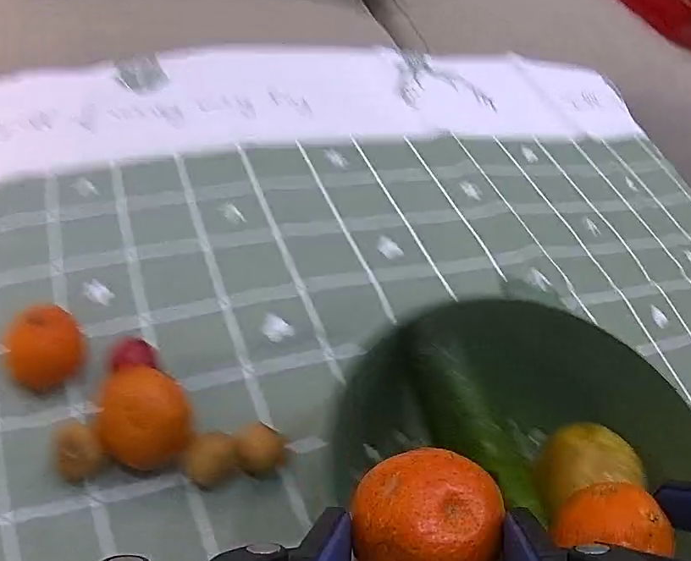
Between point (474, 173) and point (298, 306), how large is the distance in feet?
0.708

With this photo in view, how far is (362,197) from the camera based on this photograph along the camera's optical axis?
458 mm

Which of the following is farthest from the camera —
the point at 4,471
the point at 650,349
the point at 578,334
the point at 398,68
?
the point at 398,68

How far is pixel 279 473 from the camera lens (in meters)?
0.300

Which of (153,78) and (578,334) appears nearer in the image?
(578,334)

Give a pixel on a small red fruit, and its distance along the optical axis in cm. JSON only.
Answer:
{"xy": [133, 354], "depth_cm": 30.1}

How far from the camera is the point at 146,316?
0.348 metres

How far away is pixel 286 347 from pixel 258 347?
16mm

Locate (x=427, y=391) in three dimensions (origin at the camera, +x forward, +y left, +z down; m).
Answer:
(0.266, -0.035, 0.047)

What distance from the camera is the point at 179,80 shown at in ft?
1.709

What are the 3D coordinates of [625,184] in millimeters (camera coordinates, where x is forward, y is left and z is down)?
(562, -264, -100)

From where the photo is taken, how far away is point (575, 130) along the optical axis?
611 mm

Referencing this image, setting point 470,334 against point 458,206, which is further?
point 458,206

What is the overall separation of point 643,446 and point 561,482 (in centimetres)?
5.9

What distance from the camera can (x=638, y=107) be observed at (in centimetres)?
82.0

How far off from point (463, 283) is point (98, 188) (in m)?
0.259

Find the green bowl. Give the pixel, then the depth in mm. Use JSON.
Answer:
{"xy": [610, 367], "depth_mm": 307}

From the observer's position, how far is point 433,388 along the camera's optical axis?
265mm

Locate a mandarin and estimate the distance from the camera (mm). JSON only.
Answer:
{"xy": [428, 524], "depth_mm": 138}

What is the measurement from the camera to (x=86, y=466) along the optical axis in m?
0.266
